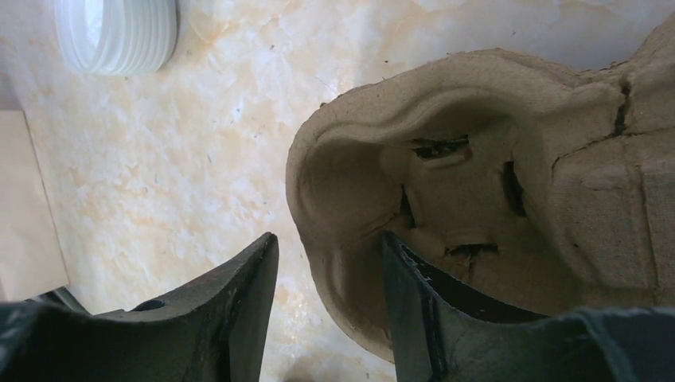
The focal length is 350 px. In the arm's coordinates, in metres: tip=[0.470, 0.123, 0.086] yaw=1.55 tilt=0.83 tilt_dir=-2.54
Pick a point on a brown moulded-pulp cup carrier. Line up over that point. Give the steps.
Brown moulded-pulp cup carrier: pixel (493, 159)
Spot straight below the gripper: (328, 240)
Error right in the picture ≈ 0.060 m
Error up in the picture ≈ 0.038 m
Picture right, in the arm's axes = (cos(yaw), sin(yaw)) = (cos(1.55), sin(1.55)) = (0.021, 1.000)
Picture up, in the arm's axes = (-sin(yaw), cos(yaw)) = (-1.000, 0.021)
Move = error right × picture right + error up × picture up = 0.060 × (0.021, 1.000) + 0.038 × (-1.000, 0.021) = (-0.037, 0.061) m
Target = tip + move = (0.470, 0.123) + (-0.037, 0.061) = (0.433, 0.184) m
Distance to move = √((-0.037)² + 0.061²) = 0.071 m
Lined up before moving (within 0.02 m)? 0.071 ≥ 0.02, so no
